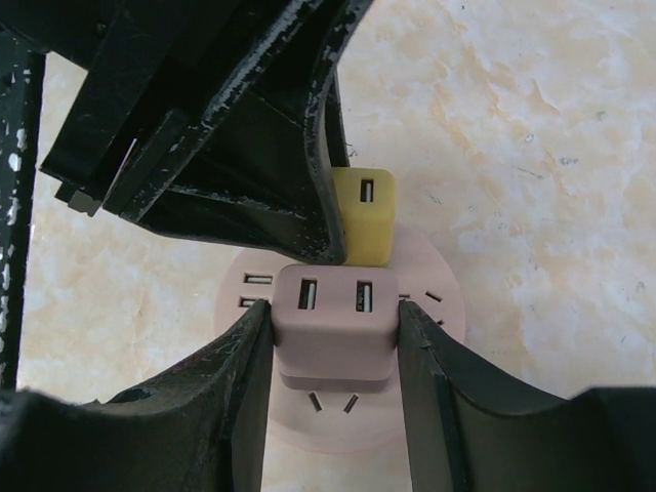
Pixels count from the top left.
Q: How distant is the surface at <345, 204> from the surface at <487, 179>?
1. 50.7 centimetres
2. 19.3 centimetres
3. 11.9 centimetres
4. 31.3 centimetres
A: 3
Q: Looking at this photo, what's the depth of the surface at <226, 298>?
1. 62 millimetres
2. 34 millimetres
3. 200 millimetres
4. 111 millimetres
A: 3
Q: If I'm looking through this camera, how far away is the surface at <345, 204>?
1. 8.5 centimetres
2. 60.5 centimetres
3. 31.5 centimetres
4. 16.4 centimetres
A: 4
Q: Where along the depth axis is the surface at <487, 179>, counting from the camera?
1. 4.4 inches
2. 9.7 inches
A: 2
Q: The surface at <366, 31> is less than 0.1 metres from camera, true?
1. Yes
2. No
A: 2
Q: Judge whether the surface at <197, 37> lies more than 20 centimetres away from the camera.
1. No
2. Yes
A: 1
